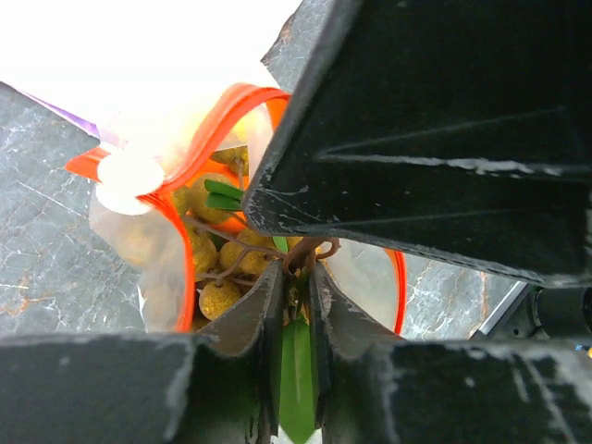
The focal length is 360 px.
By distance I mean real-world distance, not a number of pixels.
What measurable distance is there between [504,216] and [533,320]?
0.364m

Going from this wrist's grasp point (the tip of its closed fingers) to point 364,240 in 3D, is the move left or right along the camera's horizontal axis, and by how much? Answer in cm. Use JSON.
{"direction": "right", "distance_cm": 1.8}

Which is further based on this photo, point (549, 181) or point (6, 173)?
point (6, 173)

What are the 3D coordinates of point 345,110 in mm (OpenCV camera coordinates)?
(8, -20, 67)

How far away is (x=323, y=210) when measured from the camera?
0.289 ft

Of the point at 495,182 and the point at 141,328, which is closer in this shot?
the point at 495,182

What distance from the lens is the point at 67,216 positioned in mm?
309

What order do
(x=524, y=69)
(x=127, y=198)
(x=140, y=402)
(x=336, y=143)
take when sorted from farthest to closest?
(x=127, y=198)
(x=336, y=143)
(x=524, y=69)
(x=140, y=402)

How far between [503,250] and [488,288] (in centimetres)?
35.0

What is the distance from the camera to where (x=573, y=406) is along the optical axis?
0.098ft

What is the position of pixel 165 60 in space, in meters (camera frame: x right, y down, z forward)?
(-0.133, -0.157, 0.350)

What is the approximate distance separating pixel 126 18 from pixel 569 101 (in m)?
0.396

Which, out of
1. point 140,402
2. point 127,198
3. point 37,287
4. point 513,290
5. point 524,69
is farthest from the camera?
point 513,290

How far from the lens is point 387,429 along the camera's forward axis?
3.2cm

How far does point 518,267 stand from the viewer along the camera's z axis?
0.066 m

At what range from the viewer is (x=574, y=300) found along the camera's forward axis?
32.1cm

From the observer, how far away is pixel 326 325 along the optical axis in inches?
3.27

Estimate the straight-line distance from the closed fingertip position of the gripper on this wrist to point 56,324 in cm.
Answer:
24.9

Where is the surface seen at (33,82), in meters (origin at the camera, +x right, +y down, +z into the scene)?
(-0.239, -0.124, 0.319)

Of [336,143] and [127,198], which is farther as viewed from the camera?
[127,198]

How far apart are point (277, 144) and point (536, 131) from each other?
47 mm

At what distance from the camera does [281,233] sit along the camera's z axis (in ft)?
0.326

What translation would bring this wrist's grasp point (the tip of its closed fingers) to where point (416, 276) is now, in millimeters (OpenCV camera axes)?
(117, 36, 212)

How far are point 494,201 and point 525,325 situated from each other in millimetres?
367

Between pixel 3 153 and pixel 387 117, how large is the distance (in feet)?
1.215

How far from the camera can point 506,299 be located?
14.72 inches

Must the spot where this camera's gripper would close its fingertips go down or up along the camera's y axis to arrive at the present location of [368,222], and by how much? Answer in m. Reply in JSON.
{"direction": "up", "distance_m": 0.019}
